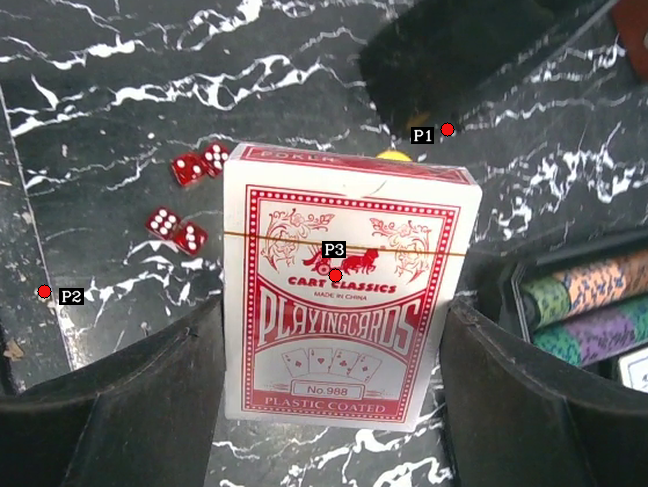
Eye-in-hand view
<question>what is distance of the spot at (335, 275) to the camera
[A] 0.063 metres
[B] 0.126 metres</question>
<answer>B</answer>
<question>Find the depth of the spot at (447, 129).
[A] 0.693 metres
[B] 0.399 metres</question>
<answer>B</answer>
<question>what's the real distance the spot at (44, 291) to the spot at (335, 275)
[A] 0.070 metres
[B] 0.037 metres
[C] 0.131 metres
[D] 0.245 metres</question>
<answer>D</answer>
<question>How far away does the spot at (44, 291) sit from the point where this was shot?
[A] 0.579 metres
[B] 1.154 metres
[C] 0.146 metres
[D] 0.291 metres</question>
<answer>D</answer>
